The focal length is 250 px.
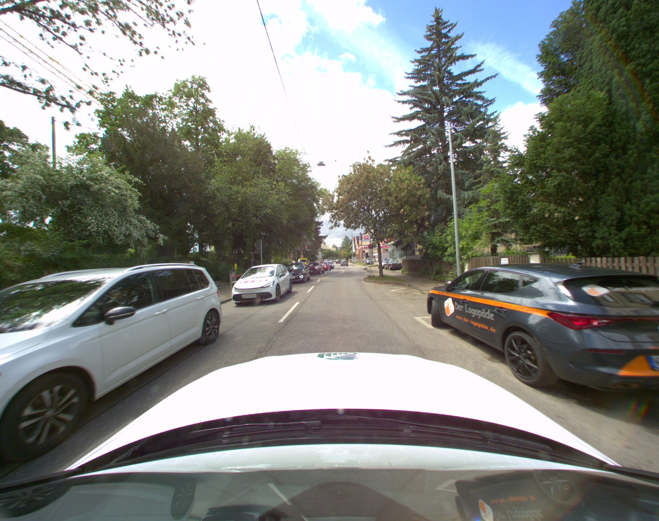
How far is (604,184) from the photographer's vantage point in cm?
591

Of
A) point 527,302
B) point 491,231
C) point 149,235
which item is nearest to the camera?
point 527,302

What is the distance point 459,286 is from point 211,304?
491 cm

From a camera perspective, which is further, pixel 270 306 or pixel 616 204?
pixel 270 306

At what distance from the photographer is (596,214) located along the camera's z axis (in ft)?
19.3

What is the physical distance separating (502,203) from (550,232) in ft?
4.79

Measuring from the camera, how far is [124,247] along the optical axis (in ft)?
41.6

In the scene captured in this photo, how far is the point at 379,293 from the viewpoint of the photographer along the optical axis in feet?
35.6

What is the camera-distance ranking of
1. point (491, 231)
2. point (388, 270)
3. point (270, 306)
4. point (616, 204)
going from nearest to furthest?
point (616, 204) < point (270, 306) < point (491, 231) < point (388, 270)

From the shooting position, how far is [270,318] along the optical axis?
6.61 m

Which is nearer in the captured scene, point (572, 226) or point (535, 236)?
point (572, 226)

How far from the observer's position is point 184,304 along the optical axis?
13.6 feet

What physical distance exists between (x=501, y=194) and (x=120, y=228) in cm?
1494

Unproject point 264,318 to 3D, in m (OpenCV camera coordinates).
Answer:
(-1.86, 1.56, 6.56)

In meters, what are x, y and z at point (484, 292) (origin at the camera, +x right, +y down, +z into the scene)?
(2.36, 0.52, 3.86)

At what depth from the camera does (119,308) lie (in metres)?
2.87

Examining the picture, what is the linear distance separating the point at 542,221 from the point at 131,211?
1820 centimetres

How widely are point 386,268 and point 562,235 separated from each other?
25.5 metres

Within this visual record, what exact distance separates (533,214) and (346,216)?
15.8 meters

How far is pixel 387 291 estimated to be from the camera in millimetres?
11404

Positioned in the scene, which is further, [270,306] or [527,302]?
[270,306]

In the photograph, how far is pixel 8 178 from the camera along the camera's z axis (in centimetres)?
900

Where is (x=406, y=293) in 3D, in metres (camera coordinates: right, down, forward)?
(3.20, 1.49, 10.95)
